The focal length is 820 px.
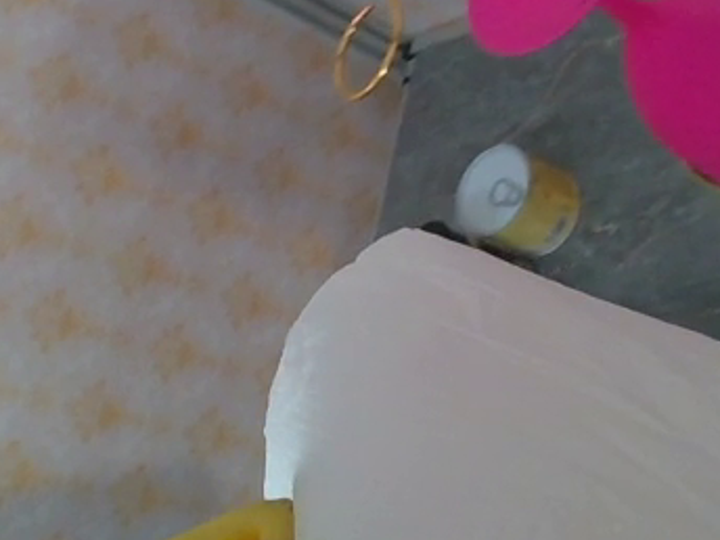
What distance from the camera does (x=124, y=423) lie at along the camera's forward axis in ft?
2.562

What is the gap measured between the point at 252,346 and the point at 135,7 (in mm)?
365

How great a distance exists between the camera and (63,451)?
29.36 inches

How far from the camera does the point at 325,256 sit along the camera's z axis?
92.0 centimetres

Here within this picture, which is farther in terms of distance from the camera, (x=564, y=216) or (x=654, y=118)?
(x=564, y=216)

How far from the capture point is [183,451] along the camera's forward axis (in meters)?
0.817

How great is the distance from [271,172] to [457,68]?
8.84 inches

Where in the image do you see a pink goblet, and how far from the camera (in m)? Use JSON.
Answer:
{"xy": [700, 53], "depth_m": 0.320}

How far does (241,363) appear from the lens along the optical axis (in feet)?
2.812

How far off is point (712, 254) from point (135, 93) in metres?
0.536

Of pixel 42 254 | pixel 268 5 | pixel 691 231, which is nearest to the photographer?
pixel 691 231

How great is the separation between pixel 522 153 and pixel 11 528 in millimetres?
545

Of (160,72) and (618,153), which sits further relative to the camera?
(160,72)

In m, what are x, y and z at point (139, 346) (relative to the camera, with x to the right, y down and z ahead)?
(-0.216, 0.074, 0.790)

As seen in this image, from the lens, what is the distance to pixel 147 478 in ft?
2.605

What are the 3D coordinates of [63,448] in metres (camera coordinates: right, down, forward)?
(-0.274, 0.165, 0.746)

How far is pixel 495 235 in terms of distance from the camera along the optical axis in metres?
0.637

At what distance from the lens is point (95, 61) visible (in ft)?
2.505
